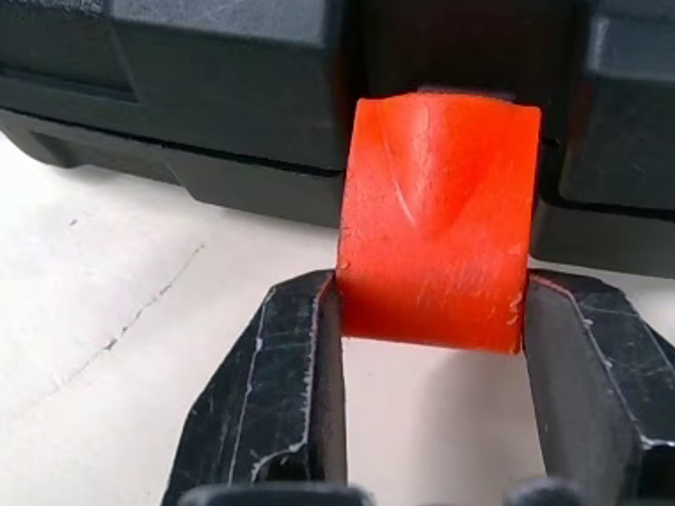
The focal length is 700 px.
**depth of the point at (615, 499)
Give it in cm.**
About 6.6 cm.

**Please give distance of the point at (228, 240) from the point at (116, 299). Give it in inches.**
About 1.1 in.

